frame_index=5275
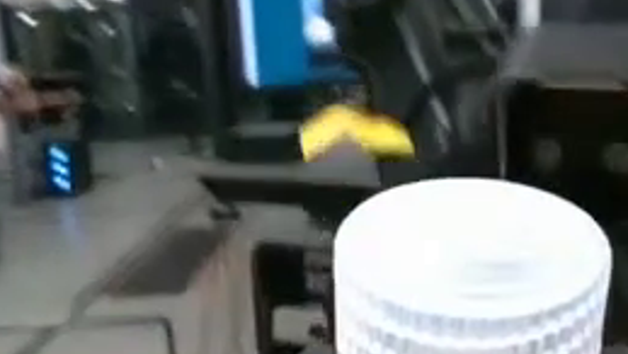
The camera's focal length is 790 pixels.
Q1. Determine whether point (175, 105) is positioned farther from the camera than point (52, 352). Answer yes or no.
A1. Yes.

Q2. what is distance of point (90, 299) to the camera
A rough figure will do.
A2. Around 3.8 meters.

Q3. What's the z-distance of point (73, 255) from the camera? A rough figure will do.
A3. Around 4.5 meters.

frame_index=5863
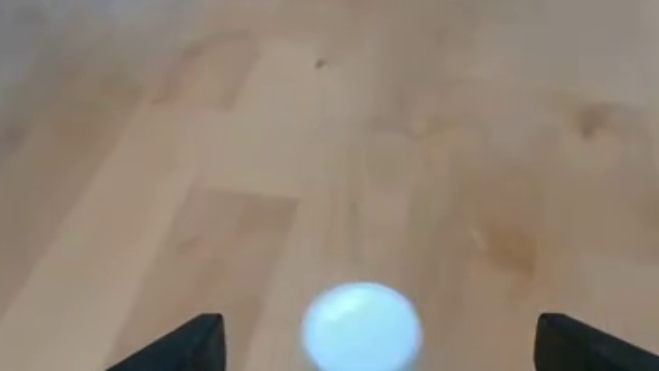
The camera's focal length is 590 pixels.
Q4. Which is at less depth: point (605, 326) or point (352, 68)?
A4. Point (605, 326).

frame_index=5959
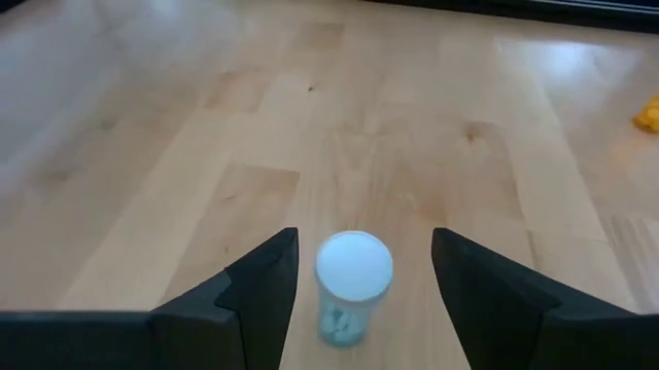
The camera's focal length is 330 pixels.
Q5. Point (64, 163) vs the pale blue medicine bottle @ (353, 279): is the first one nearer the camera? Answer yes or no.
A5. No.

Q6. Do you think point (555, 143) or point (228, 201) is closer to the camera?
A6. Point (228, 201).

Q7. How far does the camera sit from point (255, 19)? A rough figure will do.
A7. Around 0.4 meters.

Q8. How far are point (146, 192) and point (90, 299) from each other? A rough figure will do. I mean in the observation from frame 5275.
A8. Around 2.3 meters.

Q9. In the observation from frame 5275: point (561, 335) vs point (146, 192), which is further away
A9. Point (146, 192).

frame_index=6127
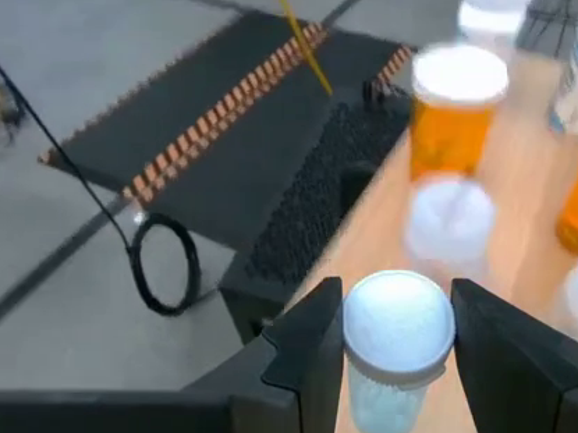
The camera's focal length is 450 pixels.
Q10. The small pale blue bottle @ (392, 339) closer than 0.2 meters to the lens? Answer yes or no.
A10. Yes.

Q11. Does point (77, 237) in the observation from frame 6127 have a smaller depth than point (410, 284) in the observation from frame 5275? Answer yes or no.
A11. No.

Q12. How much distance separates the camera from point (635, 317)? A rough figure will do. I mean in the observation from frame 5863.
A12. Around 0.2 meters.

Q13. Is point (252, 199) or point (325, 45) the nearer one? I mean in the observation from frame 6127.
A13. Point (252, 199).

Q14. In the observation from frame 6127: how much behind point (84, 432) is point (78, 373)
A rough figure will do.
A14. Around 1.2 meters.

